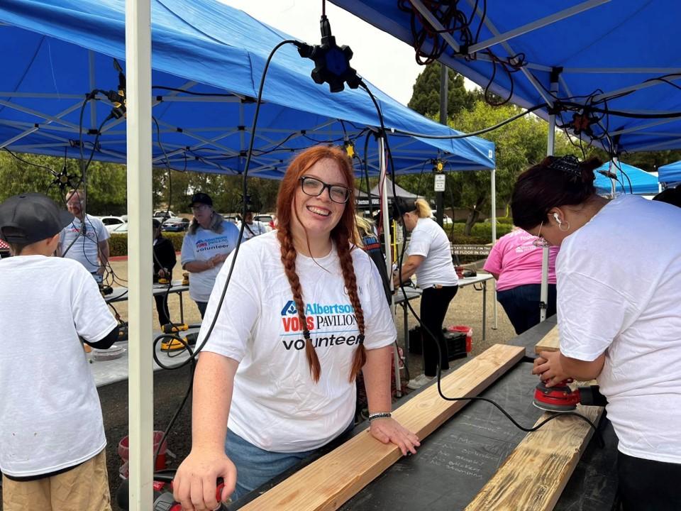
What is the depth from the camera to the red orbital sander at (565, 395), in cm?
168.6
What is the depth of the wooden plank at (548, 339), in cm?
242.0
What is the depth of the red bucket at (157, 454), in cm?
283.8
